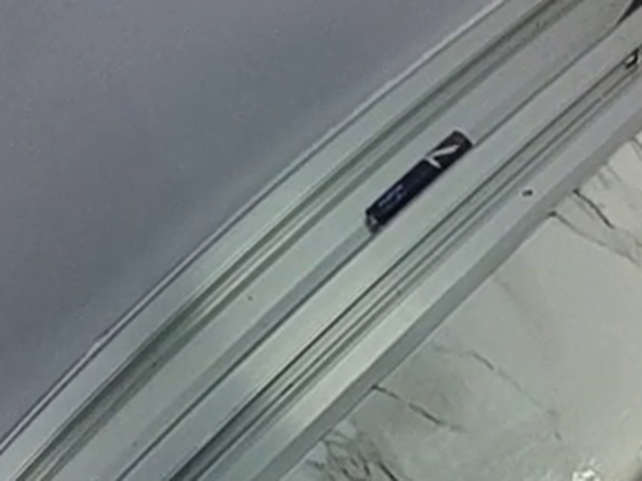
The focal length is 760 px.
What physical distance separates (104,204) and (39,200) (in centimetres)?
2.6

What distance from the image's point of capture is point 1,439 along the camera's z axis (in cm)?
22.0

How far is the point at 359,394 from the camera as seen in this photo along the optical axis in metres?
0.19

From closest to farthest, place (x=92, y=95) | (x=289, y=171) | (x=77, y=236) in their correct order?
(x=92, y=95) < (x=77, y=236) < (x=289, y=171)

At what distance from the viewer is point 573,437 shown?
0.615ft

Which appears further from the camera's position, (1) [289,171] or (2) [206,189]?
(1) [289,171]

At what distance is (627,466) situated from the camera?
0.18m

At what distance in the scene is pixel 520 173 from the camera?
0.22 metres

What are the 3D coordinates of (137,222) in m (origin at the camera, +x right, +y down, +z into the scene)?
(-0.048, -0.005, 0.194)

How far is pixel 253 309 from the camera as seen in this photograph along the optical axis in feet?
0.73

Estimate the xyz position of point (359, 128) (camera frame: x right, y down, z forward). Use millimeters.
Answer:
(12, -37, 250)

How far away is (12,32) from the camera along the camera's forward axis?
0.356ft

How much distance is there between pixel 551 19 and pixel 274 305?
14.6 cm

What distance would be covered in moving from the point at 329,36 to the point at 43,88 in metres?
0.09

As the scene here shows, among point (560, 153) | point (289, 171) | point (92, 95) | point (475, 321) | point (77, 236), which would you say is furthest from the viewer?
point (289, 171)

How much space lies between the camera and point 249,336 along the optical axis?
217 millimetres

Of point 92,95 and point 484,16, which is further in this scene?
point 484,16

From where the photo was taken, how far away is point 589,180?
208mm

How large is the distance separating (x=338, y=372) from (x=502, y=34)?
0.458 ft

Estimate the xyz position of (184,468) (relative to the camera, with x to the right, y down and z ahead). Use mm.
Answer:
(-39, 62, 201)

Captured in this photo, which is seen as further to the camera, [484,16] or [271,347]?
[484,16]

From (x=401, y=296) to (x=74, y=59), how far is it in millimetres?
117
